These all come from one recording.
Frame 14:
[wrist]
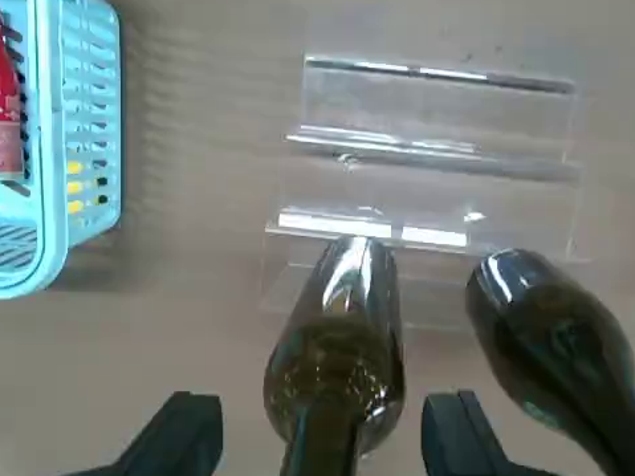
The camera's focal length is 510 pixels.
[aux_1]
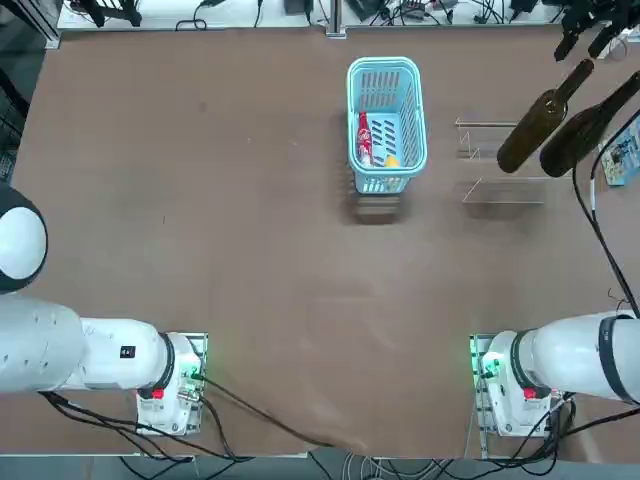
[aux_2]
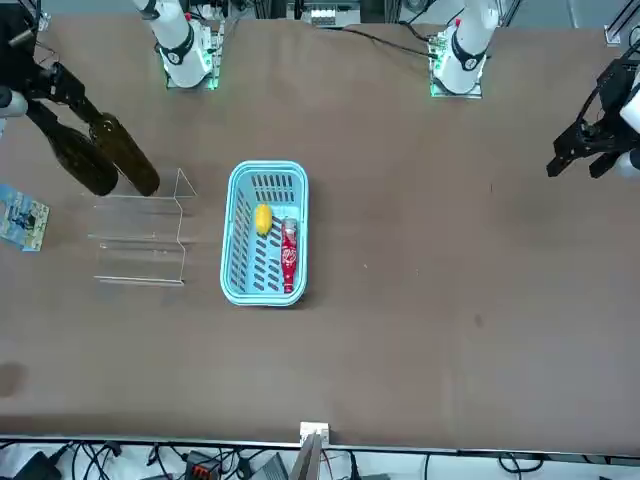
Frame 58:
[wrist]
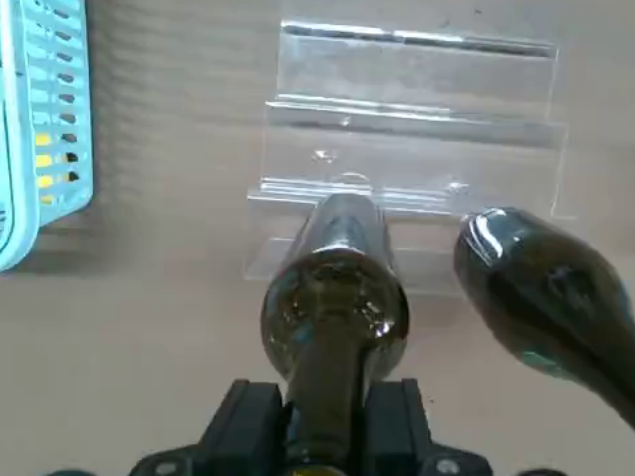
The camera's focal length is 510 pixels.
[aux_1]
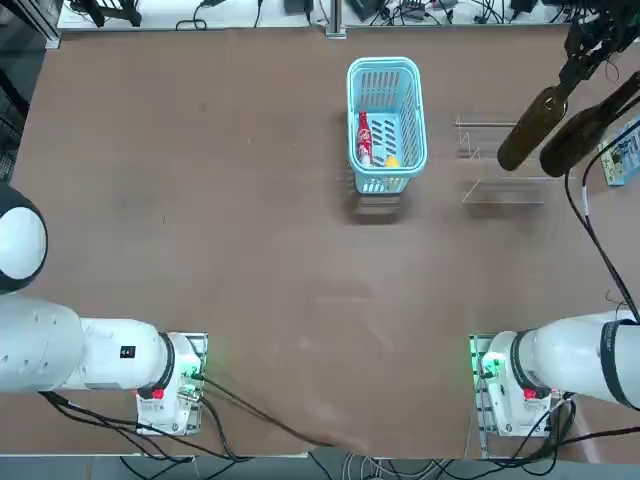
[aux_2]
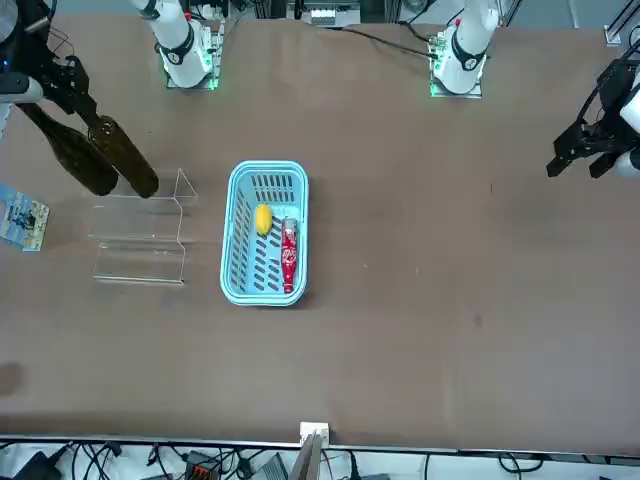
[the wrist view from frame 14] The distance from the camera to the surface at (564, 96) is 53.6cm.
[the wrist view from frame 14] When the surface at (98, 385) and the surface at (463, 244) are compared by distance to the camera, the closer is the surface at (463, 244).
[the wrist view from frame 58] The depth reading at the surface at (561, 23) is 52.7cm.
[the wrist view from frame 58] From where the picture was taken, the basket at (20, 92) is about 41.2cm away.
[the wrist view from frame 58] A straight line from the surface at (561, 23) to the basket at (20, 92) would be 51.5cm long.
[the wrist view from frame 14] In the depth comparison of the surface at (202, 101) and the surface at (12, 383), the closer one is the surface at (202, 101).
